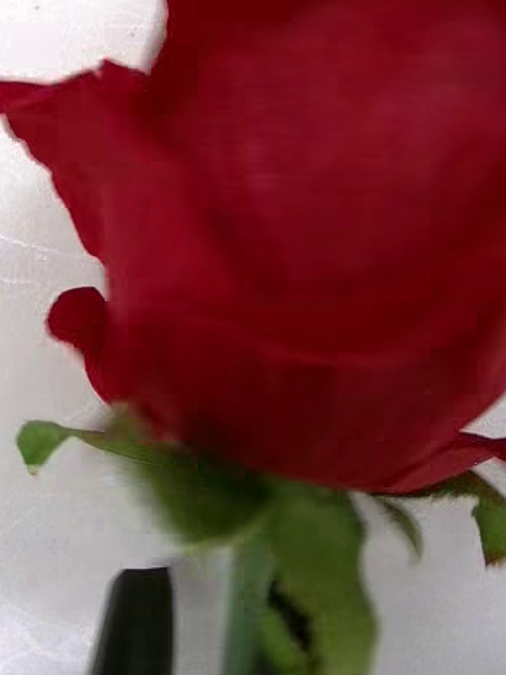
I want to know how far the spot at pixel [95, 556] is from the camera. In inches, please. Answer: About 4.4 inches
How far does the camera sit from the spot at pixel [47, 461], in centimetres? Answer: About 10.9 centimetres
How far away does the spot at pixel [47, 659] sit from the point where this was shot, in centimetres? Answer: About 11.3 centimetres
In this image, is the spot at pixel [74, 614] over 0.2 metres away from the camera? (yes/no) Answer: No
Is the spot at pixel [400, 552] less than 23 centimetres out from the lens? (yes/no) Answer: Yes
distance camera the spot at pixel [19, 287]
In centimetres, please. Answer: About 10.5 centimetres
